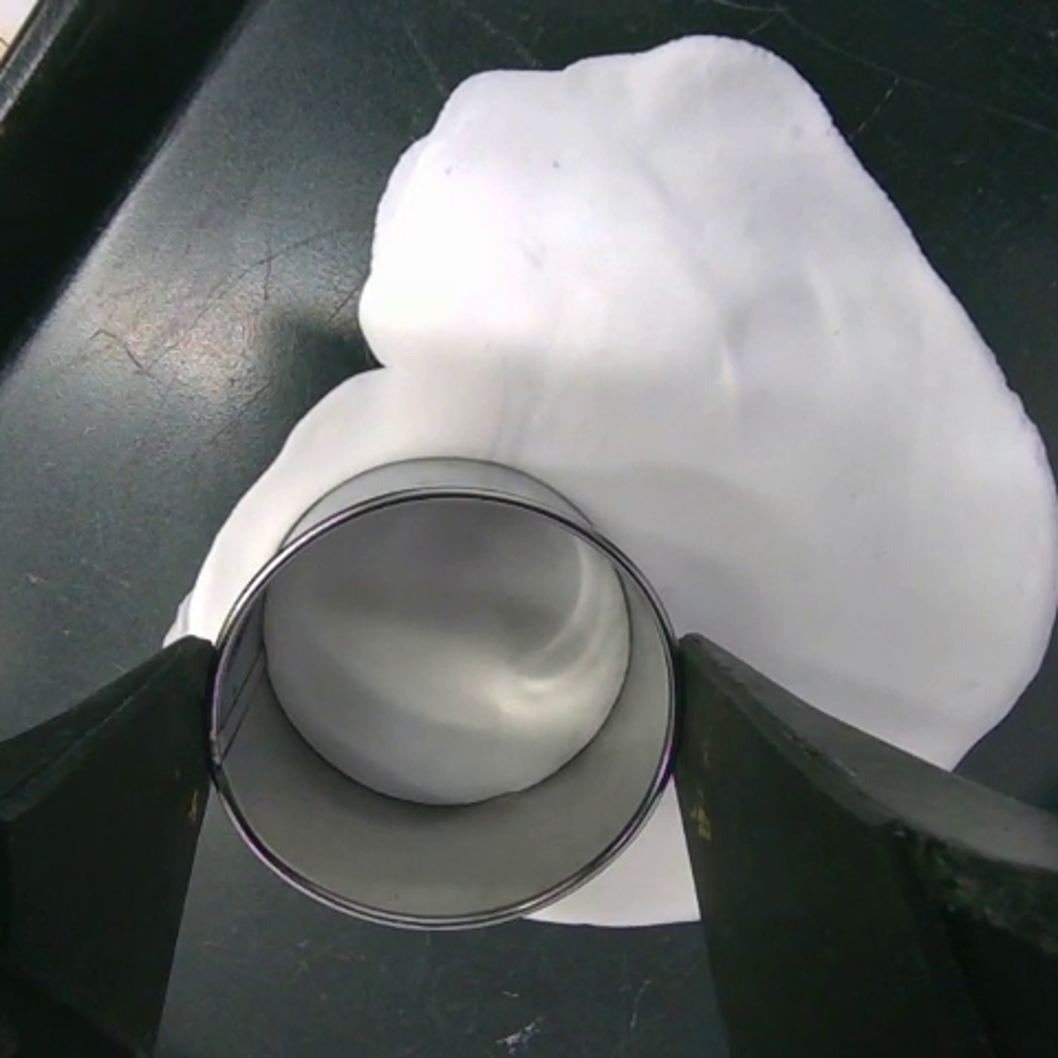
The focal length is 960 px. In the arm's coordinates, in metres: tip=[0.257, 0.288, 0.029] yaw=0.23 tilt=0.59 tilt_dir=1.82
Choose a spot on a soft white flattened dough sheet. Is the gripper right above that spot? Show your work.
Soft white flattened dough sheet: at (737, 395)
Going straight down, the gripper lands at: (441, 633)
Error right in the picture ≈ 0.048 m
Error up in the picture ≈ 0.038 m
Picture right, in the arm's axes = (cos(yaw), sin(yaw)) = (cos(0.23), sin(0.23)) = (0.974, 0.228)
Picture up, in the arm's axes = (-sin(yaw), cos(yaw)) = (-0.228, 0.974)
Move = error right · picture right + error up · picture up = 0.048 · (0.974, 0.228) + 0.038 · (-0.228, 0.974) = (0.038, 0.048) m
Goal = tip + move = (0.257, 0.288) + (0.038, 0.048) = (0.295, 0.336) m
Distance to move = √(0.038² + 0.048²) = 0.061 m
Lined up (within 0.02 m)? 0.061 ≥ 0.02, so no
